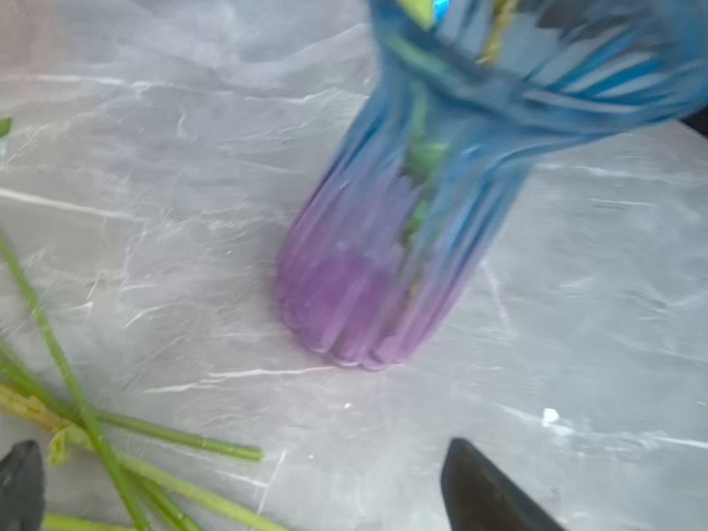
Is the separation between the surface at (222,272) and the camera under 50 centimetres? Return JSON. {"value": true}
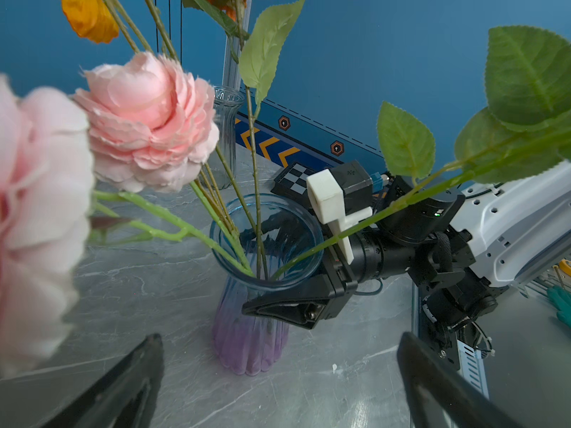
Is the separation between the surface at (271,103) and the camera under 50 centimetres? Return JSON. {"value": false}
